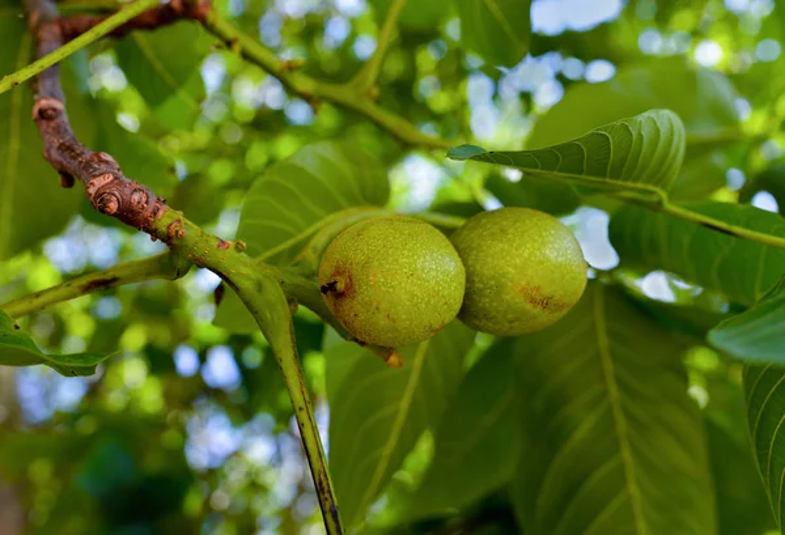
Which is closer to where the photo was taken from, the spot at pixel 679,230 or the green walnut at 393,280? Tell me briefly.
=> Should be the green walnut at 393,280.
distance camera the spot at pixel 377,232
A rough figure will do. Tell me briefly.
=> About 29 cm.
Find the depth of the green leaf at 602,155. A rough figure will do. Tell me briefly.
=> The green leaf at 602,155 sits about 30 cm away.
What's the spatial distance between the green walnut at 393,280 and the green leaf at 602,155? A rough figure will do. Tell me briefly.
=> Estimated: 7 cm.
